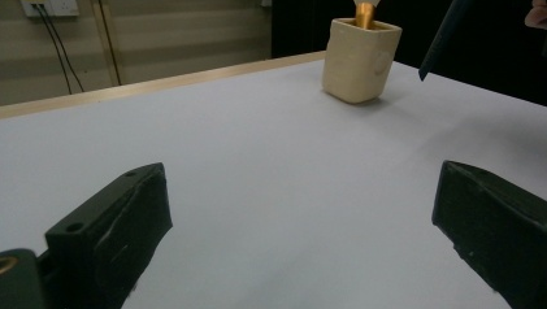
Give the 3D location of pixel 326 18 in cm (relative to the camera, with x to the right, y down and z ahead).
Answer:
(25.5, -65.1, 134.8)

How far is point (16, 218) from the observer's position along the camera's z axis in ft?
0.69

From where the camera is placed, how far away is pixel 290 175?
27.9cm

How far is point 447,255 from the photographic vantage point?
8.50 inches

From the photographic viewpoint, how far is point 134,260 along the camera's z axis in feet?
0.23

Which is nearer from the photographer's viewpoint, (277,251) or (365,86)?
(277,251)

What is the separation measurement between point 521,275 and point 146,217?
9.2 centimetres

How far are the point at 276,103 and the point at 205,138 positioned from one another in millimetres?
136

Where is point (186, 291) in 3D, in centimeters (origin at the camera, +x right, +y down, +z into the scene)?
(-5.5, 8.6, 17.7)

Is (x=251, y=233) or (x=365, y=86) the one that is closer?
(x=251, y=233)

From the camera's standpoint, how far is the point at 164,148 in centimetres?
30.0

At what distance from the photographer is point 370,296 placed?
0.18 meters

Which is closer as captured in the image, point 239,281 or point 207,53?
point 239,281

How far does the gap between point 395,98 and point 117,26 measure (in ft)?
4.30

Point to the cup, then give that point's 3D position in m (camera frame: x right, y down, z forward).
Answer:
[360, 60], at (0.120, -0.130, 0.389)

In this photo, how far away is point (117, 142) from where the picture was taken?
30.2 cm

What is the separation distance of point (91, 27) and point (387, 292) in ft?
4.83

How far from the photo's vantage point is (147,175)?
0.257 feet
